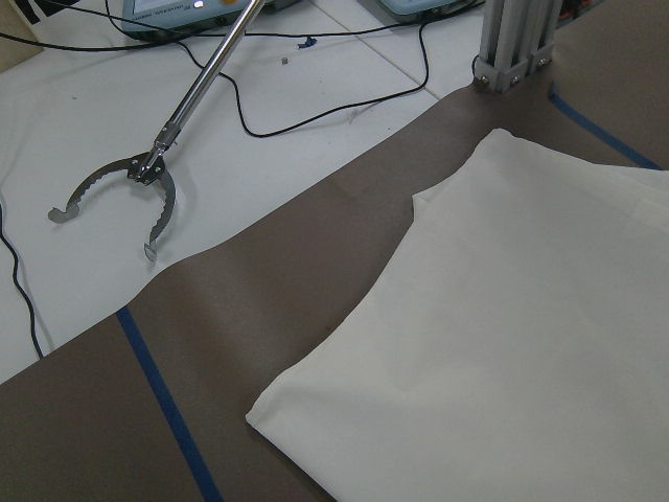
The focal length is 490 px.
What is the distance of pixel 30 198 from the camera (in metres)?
0.607

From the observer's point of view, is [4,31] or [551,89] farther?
[4,31]

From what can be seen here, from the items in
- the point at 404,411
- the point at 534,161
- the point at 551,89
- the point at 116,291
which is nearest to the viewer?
the point at 404,411

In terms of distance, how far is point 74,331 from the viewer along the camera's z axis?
19.62 inches

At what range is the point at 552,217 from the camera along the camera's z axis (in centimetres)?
36.6

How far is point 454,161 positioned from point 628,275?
0.157m

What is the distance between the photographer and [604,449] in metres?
0.283

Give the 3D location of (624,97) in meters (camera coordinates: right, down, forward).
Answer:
(0.249, -0.134, 0.416)

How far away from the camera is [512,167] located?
0.394 m

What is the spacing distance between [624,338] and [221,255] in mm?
295

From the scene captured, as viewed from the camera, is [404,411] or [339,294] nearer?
[404,411]

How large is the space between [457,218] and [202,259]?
205 mm

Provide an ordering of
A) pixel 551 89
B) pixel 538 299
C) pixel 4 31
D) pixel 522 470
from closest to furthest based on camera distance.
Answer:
pixel 522 470
pixel 538 299
pixel 551 89
pixel 4 31

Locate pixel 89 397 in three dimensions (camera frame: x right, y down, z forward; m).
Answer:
(-0.176, 0.103, 0.347)

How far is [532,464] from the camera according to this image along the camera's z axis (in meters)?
0.284

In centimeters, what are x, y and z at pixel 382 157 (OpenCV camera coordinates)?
(4.1, -8.4, 42.2)

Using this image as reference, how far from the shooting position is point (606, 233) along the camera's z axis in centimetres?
35.2

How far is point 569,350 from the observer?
315mm

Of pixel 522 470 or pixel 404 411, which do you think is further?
pixel 404 411

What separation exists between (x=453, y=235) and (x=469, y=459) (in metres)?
0.158

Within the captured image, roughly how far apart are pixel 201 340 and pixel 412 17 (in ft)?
1.771

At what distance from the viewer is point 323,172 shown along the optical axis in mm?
561

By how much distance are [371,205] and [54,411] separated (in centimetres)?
28.1
